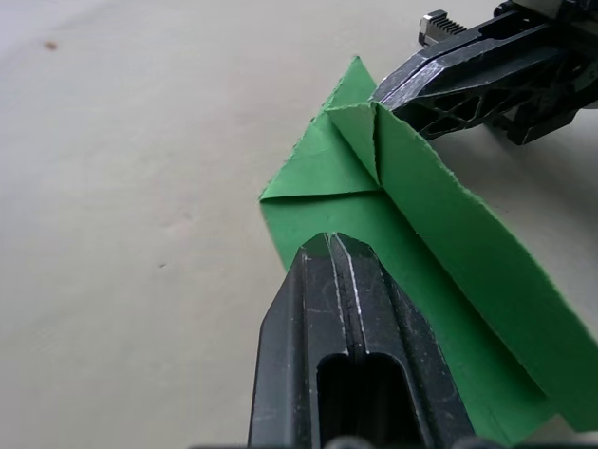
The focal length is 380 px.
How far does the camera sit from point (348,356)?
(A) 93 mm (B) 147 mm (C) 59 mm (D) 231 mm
(C)

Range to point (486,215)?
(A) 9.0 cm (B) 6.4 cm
(A)

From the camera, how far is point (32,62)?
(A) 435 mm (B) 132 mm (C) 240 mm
(B)

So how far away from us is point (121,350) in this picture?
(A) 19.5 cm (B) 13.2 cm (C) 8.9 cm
(C)

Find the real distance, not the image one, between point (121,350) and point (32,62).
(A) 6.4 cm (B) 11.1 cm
(B)

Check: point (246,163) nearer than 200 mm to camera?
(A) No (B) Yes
(B)

